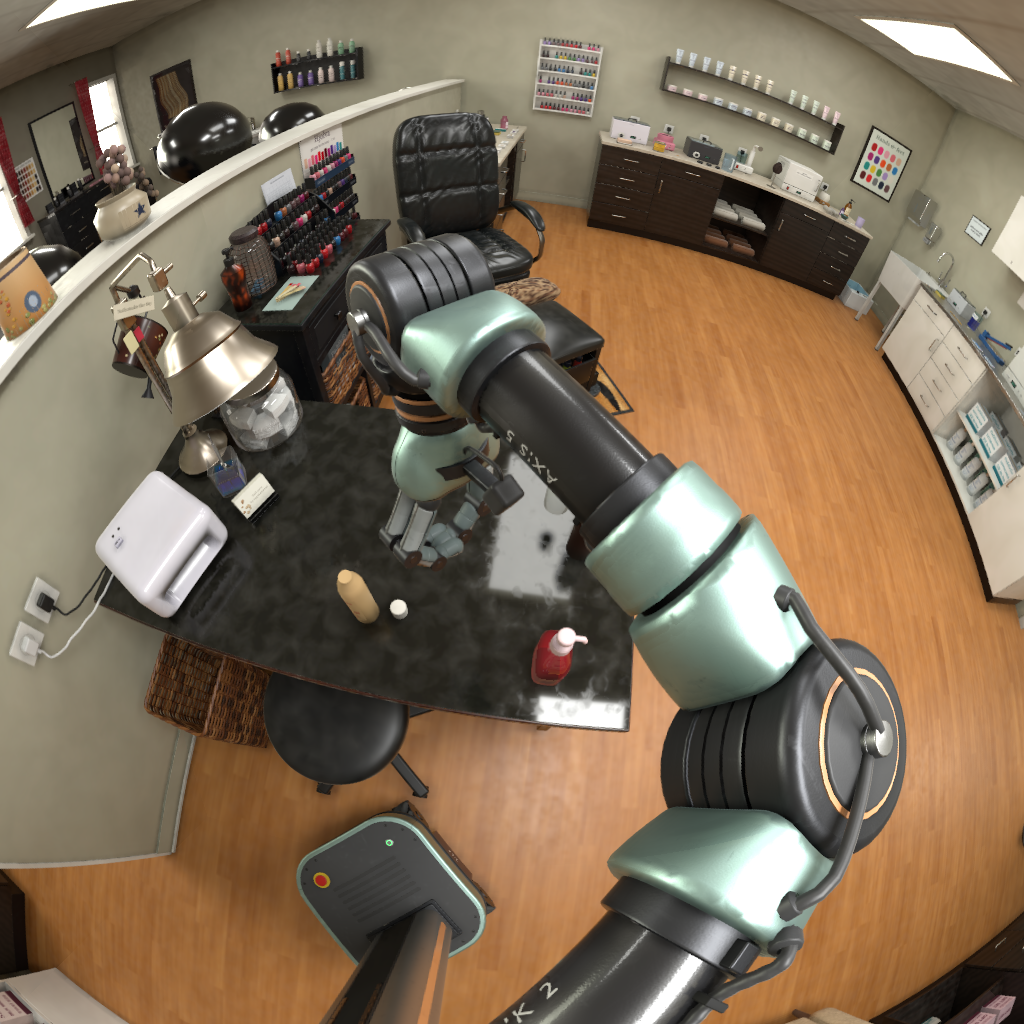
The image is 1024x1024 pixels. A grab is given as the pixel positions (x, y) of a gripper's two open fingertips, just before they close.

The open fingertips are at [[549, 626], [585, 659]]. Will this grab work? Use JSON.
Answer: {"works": true}

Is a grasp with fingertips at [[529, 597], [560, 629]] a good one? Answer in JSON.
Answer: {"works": false, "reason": "finger_hits_object"}

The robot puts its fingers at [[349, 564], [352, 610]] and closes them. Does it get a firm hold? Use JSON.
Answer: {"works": true}

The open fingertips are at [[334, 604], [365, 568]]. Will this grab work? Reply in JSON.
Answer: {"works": true}

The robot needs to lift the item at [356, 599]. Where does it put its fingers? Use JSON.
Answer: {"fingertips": [[335, 598], [368, 577]]}

